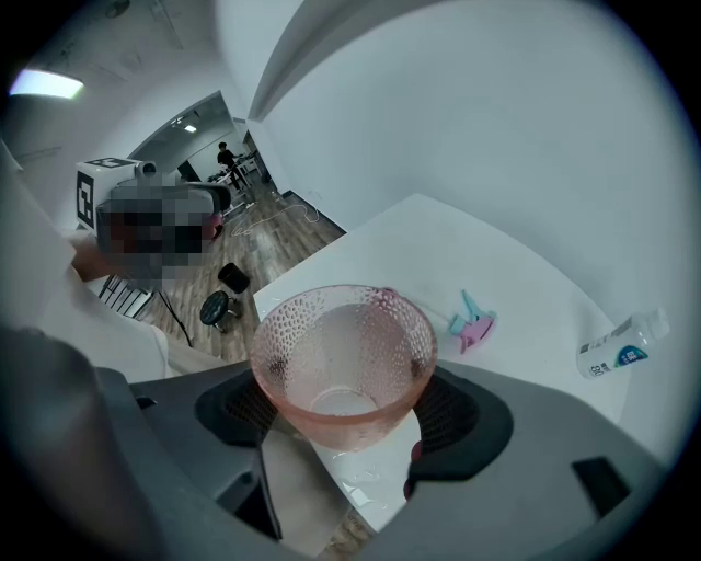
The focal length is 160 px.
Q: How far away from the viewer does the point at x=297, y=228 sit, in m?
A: 2.060 metres
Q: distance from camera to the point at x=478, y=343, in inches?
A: 8.7 inches
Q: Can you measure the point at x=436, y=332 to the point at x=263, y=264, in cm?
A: 191.8 centimetres
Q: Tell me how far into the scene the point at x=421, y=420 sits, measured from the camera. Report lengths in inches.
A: 2.6 inches
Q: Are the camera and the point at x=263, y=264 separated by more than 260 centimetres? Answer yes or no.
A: No
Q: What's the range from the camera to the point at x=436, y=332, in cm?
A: 25.2 centimetres
